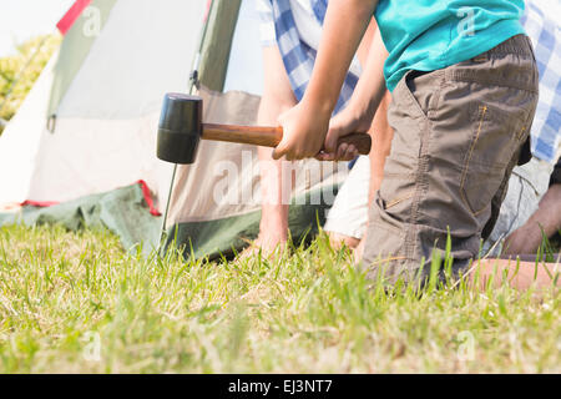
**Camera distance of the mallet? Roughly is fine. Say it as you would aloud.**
One hundred forty-nine centimetres.

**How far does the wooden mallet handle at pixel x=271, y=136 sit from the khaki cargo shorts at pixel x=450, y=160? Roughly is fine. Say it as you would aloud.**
Twenty-nine centimetres.

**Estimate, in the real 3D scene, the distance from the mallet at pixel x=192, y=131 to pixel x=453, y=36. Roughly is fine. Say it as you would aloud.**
Forty-two centimetres.

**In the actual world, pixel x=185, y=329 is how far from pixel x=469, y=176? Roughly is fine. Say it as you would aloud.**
Forty-nine centimetres.

